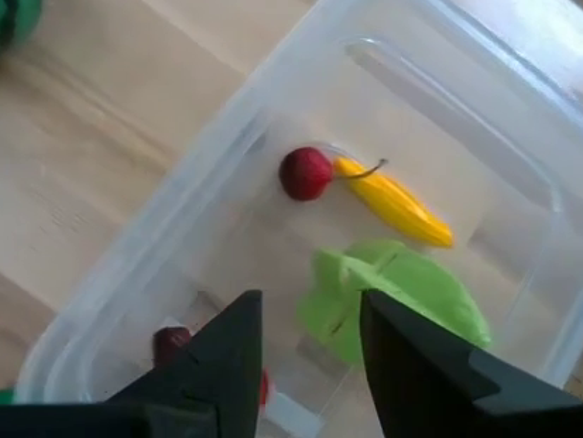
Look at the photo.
The 3D distance between the point at x=360, y=91 and the small red ball at x=305, y=173 comes to 2.4 inches.
The camera depth at the small red ball at x=305, y=173 is 7.8 inches.
The vector from the point at x=116, y=33 to the point at x=545, y=123 has a length of 8.7 inches.
In this image, the depth of the point at x=360, y=91 is roughly 9.0 inches.
The actual distance between the point at x=302, y=188 and the point at x=486, y=242 is close to 3.9 inches.
The range from the camera to the point at x=69, y=110 is 7.8 inches.
Looking through the camera, the point at x=302, y=188 is about 7.9 inches away.
